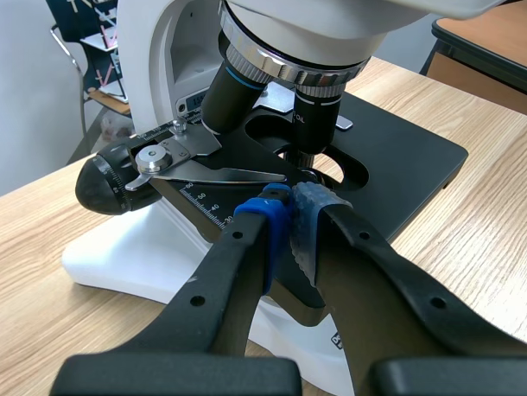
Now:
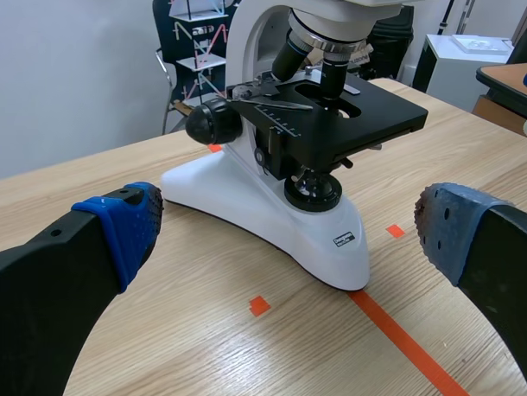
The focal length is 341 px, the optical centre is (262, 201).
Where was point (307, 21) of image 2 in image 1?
[261, 29]
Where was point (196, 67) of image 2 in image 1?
[107, 47]
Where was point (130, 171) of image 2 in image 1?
[20, 236]
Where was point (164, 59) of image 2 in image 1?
[64, 38]
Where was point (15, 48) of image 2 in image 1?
out of view
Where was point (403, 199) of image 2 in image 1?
hidden
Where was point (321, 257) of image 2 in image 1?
[319, 367]
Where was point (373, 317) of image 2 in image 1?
out of view
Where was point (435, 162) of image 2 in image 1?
hidden
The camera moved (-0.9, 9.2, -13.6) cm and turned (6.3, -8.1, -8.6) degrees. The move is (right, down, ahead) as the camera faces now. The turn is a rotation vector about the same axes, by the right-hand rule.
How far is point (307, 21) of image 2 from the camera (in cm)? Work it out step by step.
In image 1: (261, 29)
Lens distortion: small
With the camera's turn undone = (261, 29) rotated by (-6.3, 8.1, 8.6) degrees = (331, 77)
Disparity in y = 77 - 21 = 56 px
Pixels from centre = 77 - 201 = -124 px
Depth = (focal length · move down - pixels from centre · move ahead) / disparity = (341 · 9.2 - (-124) · (-13.6)) / 56 = (3137.2 - 1686.4) / 56 = 1450.8 / 56 = 25.9 cm
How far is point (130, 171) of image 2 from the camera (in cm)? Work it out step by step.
In image 1: (20, 236)
Lens distortion: small
With the camera's turn undone = (20, 236) rotated by (-6.3, 8.1, 8.6) degrees = (79, 239)
Disparity in y = 239 - 171 = 68 px
Pixels from centre = 239 - 201 = 38 px
Depth = (focal length · move down - pixels from centre · move ahead) / disparity = (341 · 9.2 - 38 · (-13.6)) / 68 = (3137.2 - (-516.8)) / 68 = 3654 / 68 = 53.7 cm
